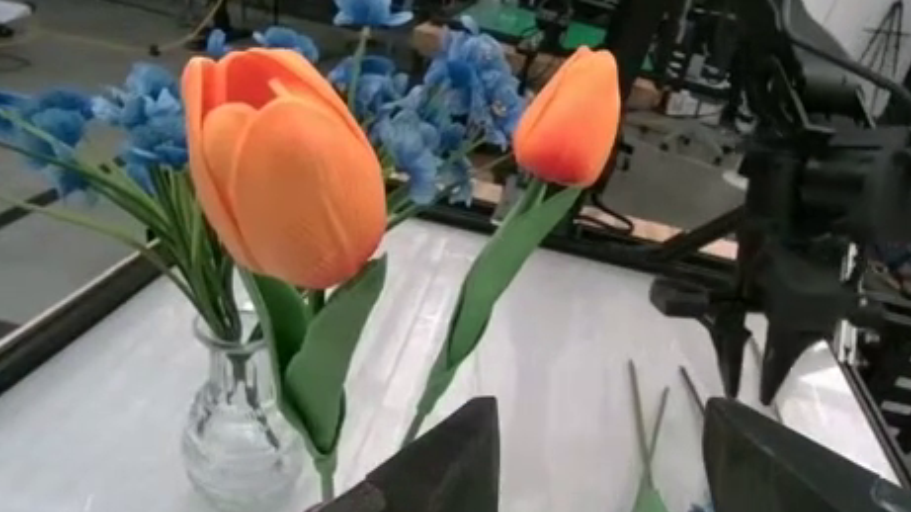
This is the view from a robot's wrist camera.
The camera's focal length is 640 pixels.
Edge to edge, how wide is the orange tulip located at <285, 163>, in m? Answer in a sentence.

From the image, the width of the orange tulip located at <285, 163> is estimated at 0.031 m.

what depth is the orange tulip located at <285, 163> at
In m, please. Answer in a sentence.

The image puts the orange tulip located at <285, 163> at a depth of 0.104 m.

How much distance lies between the leaf located at <315, 374> and the orange tulip located at <285, 163>, point to point, in m? Answer in a sentence.

The distance of the leaf located at <315, 374> from the orange tulip located at <285, 163> is about 0.074 m.

distance camera the leaf located at <315, 374>
In m, please. Answer in a sentence.

Along the camera's viewing axis, the leaf located at <315, 374> is 0.164 m out.

